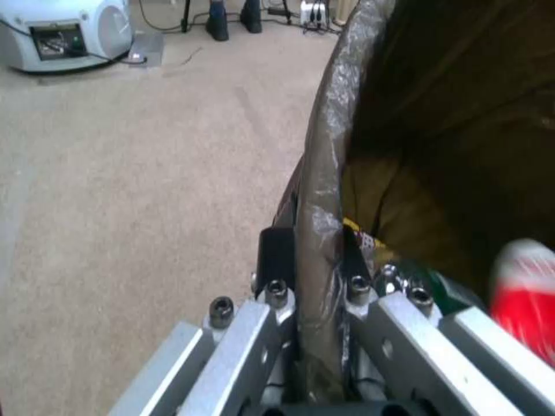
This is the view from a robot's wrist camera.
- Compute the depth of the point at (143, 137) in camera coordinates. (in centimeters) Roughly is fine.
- 99cm
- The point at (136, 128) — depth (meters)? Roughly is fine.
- 1.02m
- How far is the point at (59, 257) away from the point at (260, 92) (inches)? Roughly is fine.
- 34in
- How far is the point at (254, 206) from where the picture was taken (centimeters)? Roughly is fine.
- 82cm
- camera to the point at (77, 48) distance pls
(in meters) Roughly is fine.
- 1.21m
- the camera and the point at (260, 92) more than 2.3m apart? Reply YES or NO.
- NO
